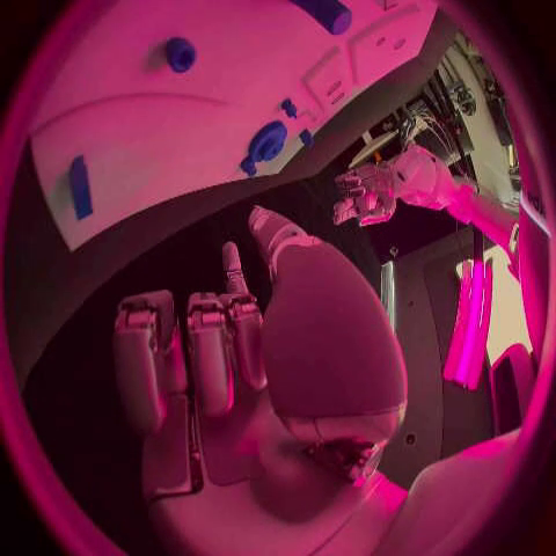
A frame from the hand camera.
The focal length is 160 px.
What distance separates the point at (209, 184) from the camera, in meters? 0.202 meters
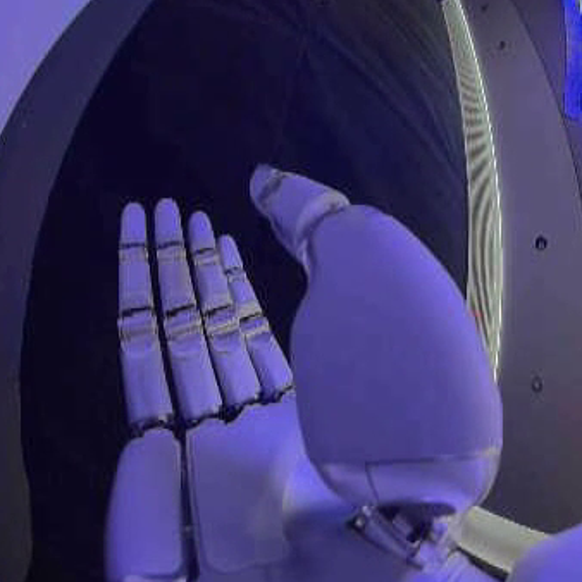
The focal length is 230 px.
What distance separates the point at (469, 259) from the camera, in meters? 1.078 meters
